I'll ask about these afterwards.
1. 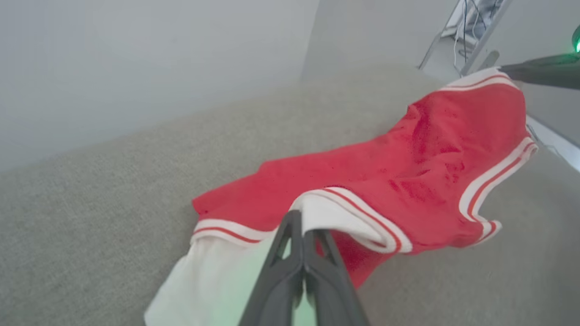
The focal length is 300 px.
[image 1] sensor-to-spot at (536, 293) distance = 25.8 centimetres
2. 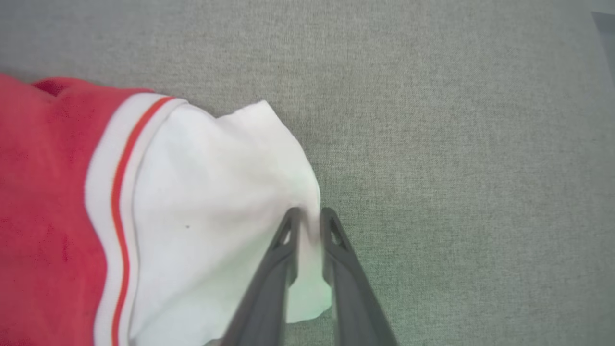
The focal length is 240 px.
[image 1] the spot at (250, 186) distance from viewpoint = 24.9 centimetres
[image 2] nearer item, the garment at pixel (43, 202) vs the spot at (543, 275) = the garment at pixel (43, 202)
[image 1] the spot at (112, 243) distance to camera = 22.0 centimetres
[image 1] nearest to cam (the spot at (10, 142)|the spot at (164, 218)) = the spot at (164, 218)
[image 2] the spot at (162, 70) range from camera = 14.0 centimetres
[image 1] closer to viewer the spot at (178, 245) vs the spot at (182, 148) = the spot at (178, 245)
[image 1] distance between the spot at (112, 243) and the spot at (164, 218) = 3.8 centimetres
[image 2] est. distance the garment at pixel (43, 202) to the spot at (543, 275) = 26.9 centimetres
